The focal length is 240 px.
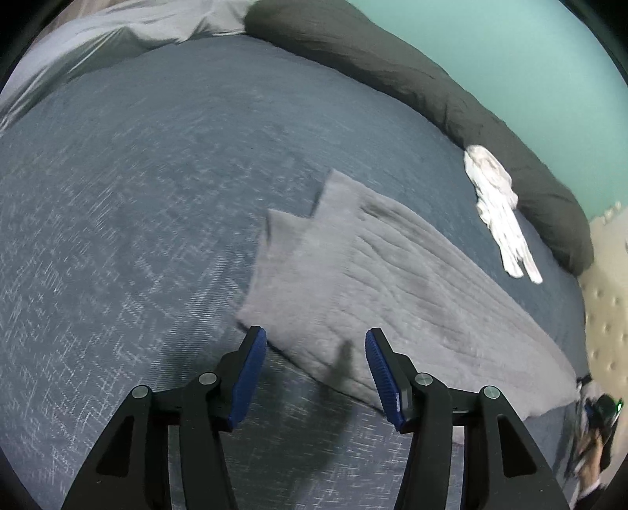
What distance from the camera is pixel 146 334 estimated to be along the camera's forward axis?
0.433 feet

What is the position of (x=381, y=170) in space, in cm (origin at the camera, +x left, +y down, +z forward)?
(-10.3, -14.7, 33.8)

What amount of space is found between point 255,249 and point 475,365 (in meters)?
0.262

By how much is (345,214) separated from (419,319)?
122 millimetres

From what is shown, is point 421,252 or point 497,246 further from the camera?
point 497,246

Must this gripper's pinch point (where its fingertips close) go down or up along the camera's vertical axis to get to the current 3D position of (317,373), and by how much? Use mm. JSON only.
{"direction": "down", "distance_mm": 38}

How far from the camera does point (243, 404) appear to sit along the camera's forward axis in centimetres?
7.3

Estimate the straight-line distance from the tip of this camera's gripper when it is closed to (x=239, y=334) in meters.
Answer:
0.060

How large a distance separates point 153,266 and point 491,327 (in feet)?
1.275

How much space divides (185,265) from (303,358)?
11.0cm

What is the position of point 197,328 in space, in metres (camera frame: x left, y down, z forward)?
(0.080, 0.042, 0.149)

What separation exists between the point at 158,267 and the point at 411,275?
0.750 feet

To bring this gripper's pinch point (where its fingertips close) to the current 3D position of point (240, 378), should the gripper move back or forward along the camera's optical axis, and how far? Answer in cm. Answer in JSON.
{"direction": "back", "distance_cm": 5.4}

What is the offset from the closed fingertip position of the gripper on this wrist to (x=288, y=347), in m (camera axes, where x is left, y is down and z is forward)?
(0.016, 0.017, 0.019)

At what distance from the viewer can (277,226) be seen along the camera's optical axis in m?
0.186

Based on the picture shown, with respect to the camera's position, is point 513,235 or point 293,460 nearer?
point 293,460

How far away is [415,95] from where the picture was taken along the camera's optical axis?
20.61 inches

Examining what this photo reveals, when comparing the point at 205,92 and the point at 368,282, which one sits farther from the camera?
the point at 205,92

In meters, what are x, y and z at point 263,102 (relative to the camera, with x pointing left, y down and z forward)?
(0.083, -0.269, 0.321)

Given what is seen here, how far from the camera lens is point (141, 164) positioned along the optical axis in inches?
7.26

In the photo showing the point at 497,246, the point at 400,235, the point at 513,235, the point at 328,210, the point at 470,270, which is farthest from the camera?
the point at 513,235

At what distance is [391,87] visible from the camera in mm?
527

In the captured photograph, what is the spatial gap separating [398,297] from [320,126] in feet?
0.951

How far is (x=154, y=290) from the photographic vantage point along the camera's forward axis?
5.78 inches

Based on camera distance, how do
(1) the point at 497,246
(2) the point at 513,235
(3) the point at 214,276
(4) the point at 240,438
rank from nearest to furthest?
(4) the point at 240,438
(3) the point at 214,276
(1) the point at 497,246
(2) the point at 513,235

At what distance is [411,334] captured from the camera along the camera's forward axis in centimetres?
19.7

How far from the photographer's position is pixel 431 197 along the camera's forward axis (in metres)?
0.363
